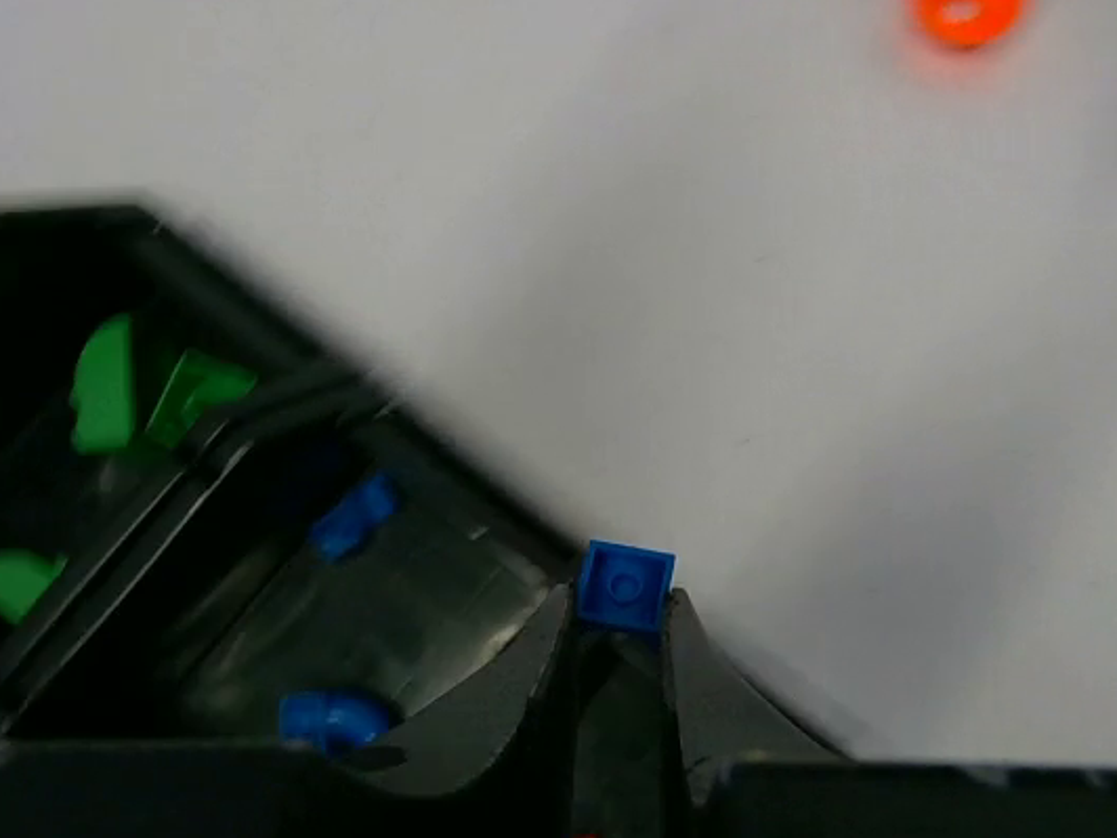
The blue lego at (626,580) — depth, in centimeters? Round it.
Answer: It's roughly 14 cm from the lens.
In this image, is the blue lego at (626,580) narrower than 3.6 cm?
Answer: Yep.
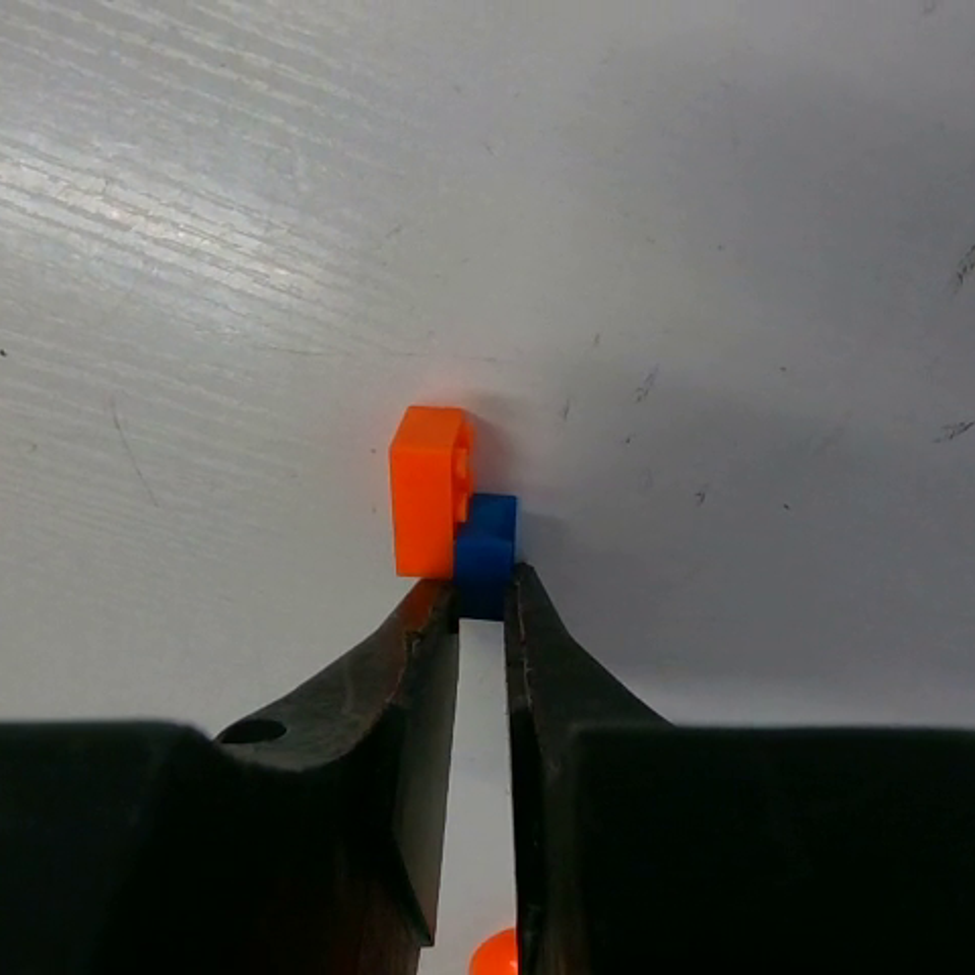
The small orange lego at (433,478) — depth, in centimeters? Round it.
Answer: It's roughly 12 cm from the lens.
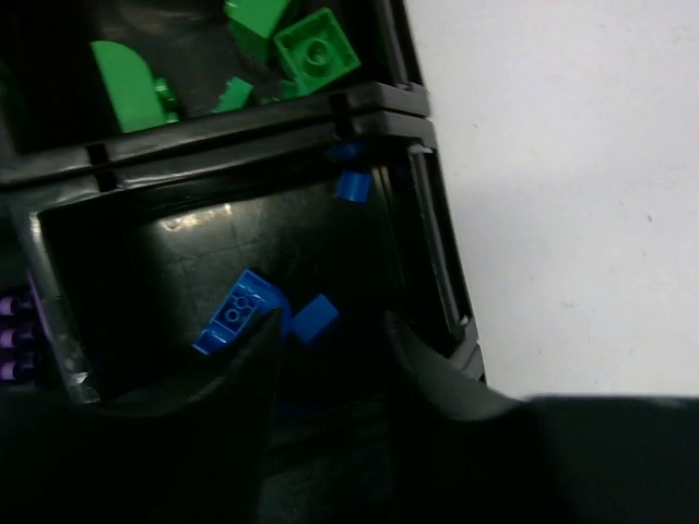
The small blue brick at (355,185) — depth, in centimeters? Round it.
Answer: It's roughly 23 cm from the lens.
